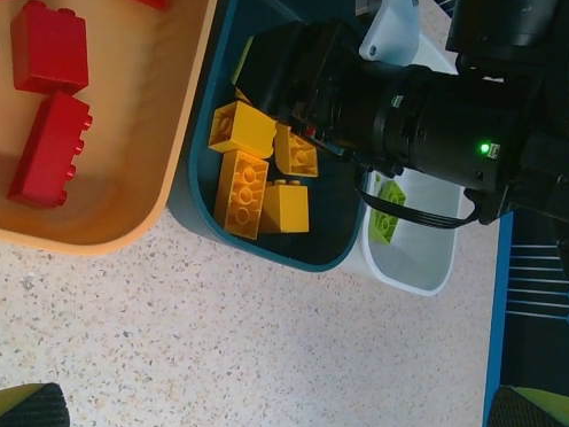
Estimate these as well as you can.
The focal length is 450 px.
Compared with 1.4 cm, is the red bricks wider?
Answer:
yes
When the green brick at pixel (386, 225) is moved to the red bricks, does it go right or left in the photo?
Answer:
left
Someone wants to drag the red bricks to the teal tub at pixel (328, 228). Do they drag it right or left in the picture?
Answer:
right
Measured from the camera, is the green brick at pixel (386, 225) farther or closer than the red bricks?
Answer:
farther
In camera depth, does carrying the teal tub at pixel (328, 228) to the red bricks take it farther from the lens or closer to the lens?
Answer:
closer
